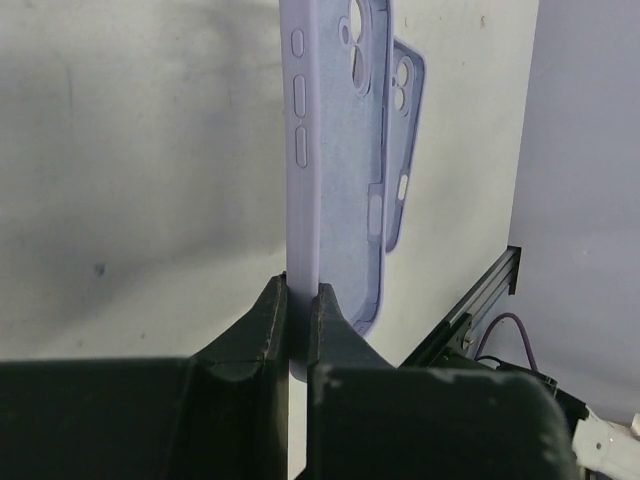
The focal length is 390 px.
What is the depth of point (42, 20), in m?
0.12
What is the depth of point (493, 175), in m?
0.50
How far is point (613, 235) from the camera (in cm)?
58.1
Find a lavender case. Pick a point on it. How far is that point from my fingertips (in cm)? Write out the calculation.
Where the fingertips would meet: at (304, 289), depth ≈ 14.9 cm
Lavender case: at (410, 70), depth ≈ 29.2 cm
Ahead = object depth - fingertip depth = 29.2 - 14.9 = 14.3 cm
Right of the fingertips ≈ 7.4 cm
Down from the fingertips ≈ -14.7 cm
Distance = √(ahead² + right² + down²) = √(14.3² + 7.4² + (-14.7)²) = 21.8 cm
